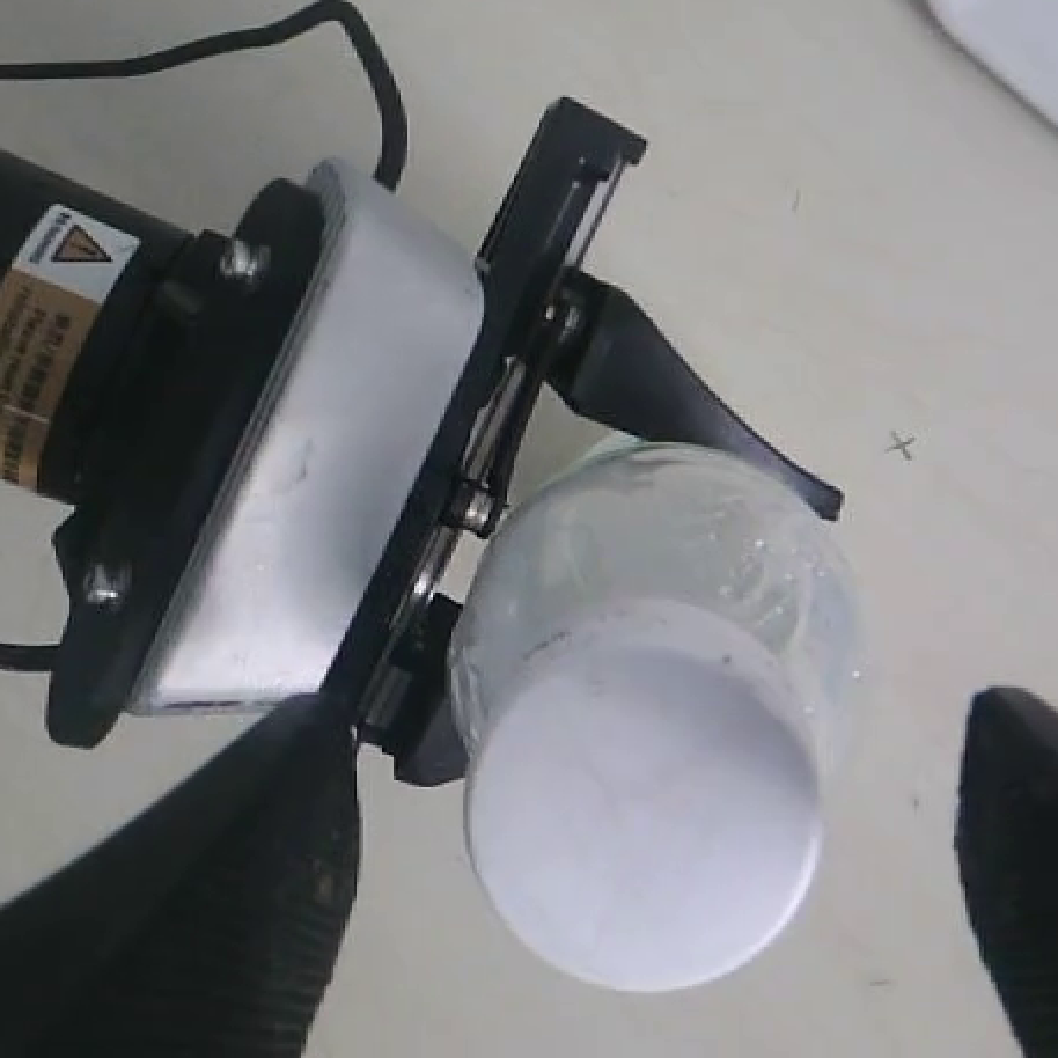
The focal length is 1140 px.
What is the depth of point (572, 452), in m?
0.353
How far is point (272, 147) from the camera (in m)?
0.376
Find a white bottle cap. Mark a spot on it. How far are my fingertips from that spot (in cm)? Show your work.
Where the fingertips would meet: pixel (665, 778), depth ≈ 12.0 cm
White bottle cap: pixel (644, 809), depth ≈ 12.4 cm
Forward = object depth - fingertip depth = 12.4 - 12.0 = 0.4 cm
Right of the fingertips ≈ -0.2 cm
Down from the fingertips ≈ 0.5 cm
Total distance = sqrt(forward^2 + right^2 + down^2) = sqrt(0.4^2 + (-0.2)^2 + 0.5^2) = 0.7 cm
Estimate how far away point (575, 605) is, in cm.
16.6
